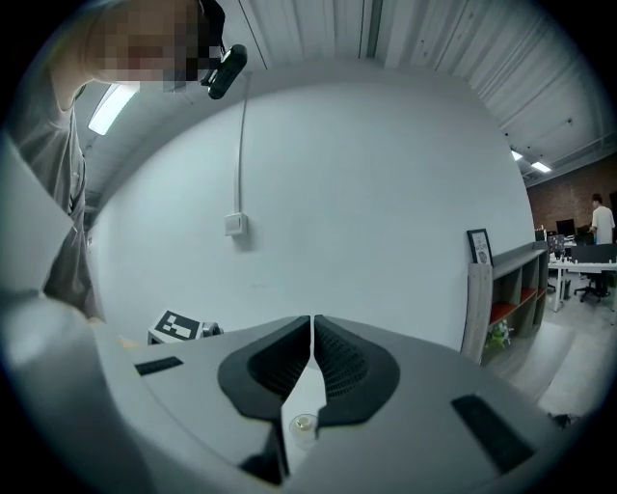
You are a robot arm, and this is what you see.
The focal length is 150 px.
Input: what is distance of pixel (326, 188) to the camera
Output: Roughly 55.6 cm from the viewpoint.
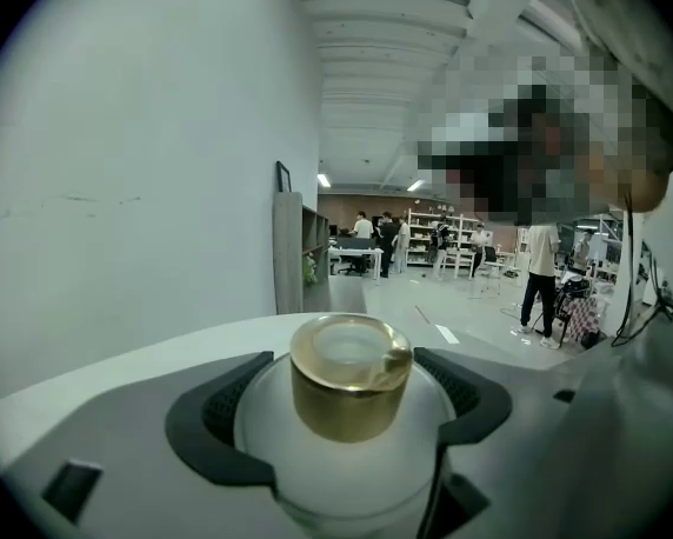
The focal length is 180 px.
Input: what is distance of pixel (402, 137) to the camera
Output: Roughly 247.3 cm from the viewpoint.
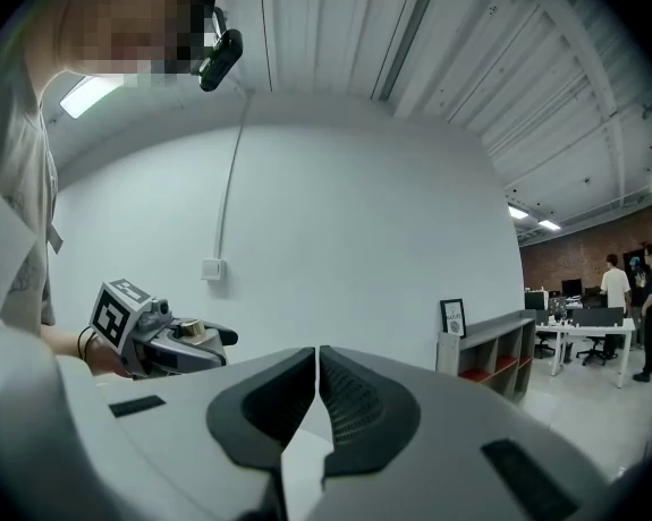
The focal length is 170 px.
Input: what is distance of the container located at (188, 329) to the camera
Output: Roughly 20.2 cm from the viewpoint.
